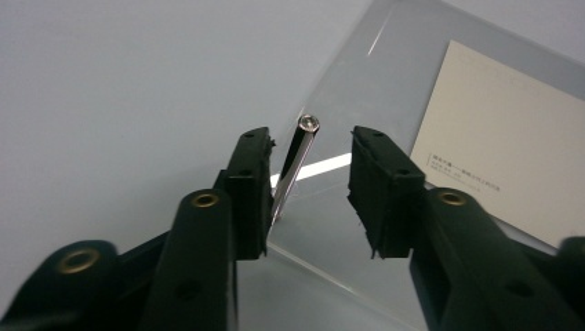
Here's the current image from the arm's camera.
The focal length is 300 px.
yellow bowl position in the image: No yellow bowl visible.
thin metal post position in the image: (297, 162)
